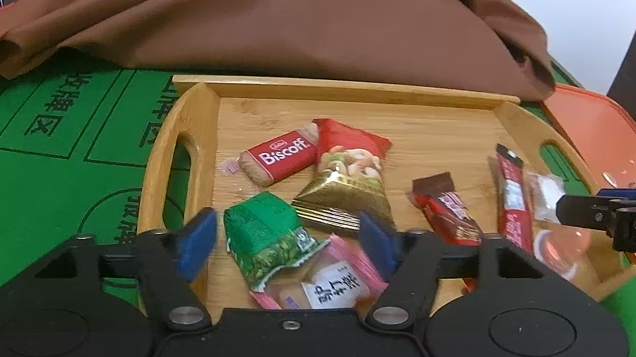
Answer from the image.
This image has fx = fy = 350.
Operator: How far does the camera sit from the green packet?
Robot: 17.1 cm
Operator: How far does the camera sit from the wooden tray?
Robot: 31.8 cm
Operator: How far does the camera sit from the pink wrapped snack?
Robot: 15.2 cm
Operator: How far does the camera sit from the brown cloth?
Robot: 33.5 cm
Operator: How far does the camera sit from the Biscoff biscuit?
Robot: 24.1 cm
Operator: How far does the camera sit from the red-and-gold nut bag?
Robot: 20.1 cm
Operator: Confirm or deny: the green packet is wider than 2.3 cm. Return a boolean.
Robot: true
